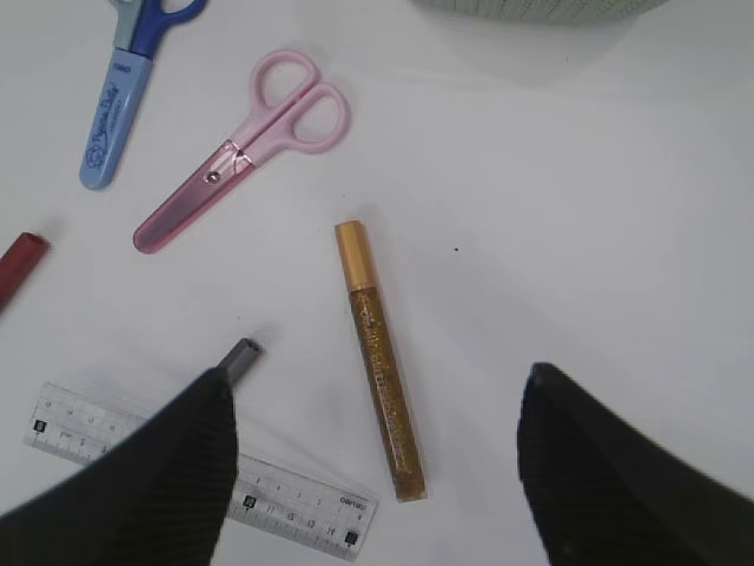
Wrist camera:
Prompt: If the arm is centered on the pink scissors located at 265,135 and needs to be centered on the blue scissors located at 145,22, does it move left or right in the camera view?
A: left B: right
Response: A

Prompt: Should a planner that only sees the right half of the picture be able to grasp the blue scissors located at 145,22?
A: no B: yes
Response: A

